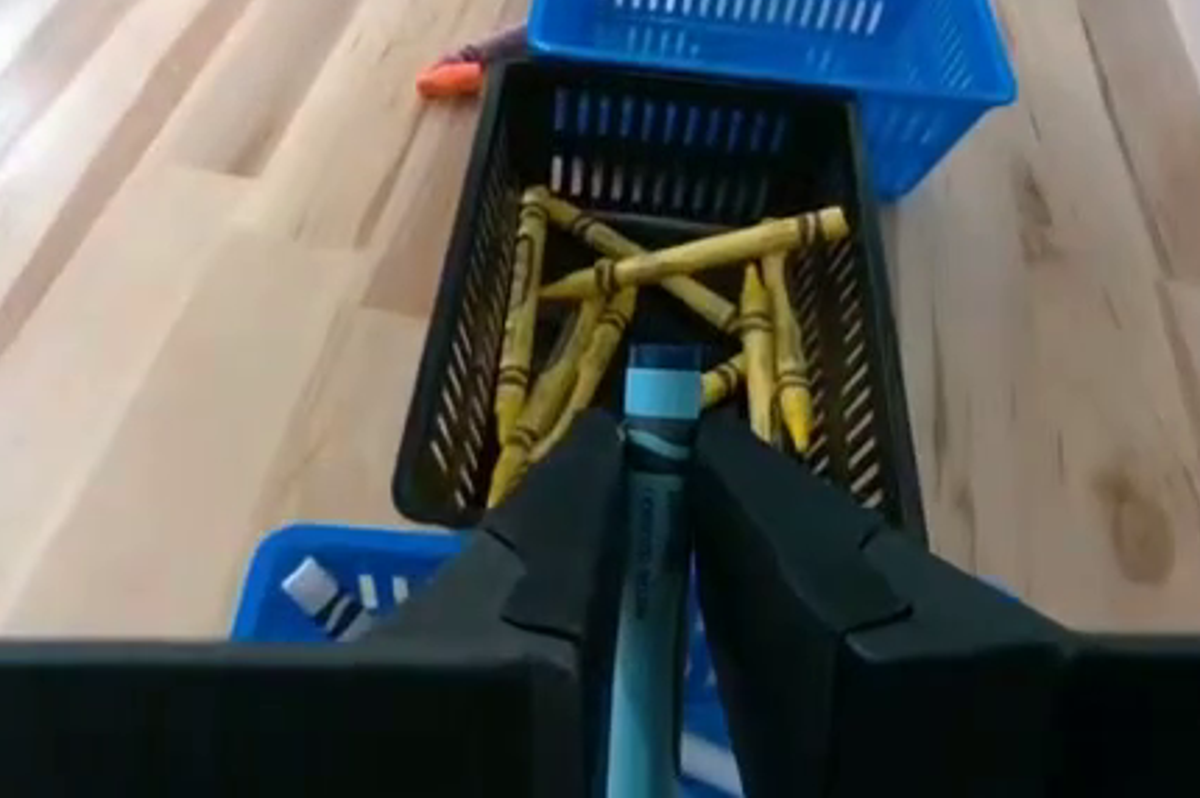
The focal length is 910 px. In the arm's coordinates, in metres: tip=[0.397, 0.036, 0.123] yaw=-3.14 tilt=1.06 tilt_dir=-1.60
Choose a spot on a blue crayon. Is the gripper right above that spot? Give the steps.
Blue crayon: pixel (648, 531)
Going straight down, the gripper lands at: (661, 460)
Offset right in the image: about -0.003 m
Offset up in the image: about -0.013 m
Image right, in the arm's axes = (cos(yaw), sin(yaw)) = (cos(-3.14), sin(-3.14)) = (-1.000, -0.002)
Image up, in the arm's axes = (-sin(yaw), cos(yaw)) = (0.002, -1.000)
Move = offset right * image right + offset up * image up = -0.003 * (-1.000, -0.002) + (-0.013) * (0.002, -1.000) = (0.003, 0.013) m
Goal = tip + move = (0.397, 0.036) + (0.003, 0.013) = (0.400, 0.049) m
Distance to move = sqrt(0.003^2 + 0.013^2) = 0.013 m
Lined up (within 0.02 m)? 0.013 < 0.02, so yes
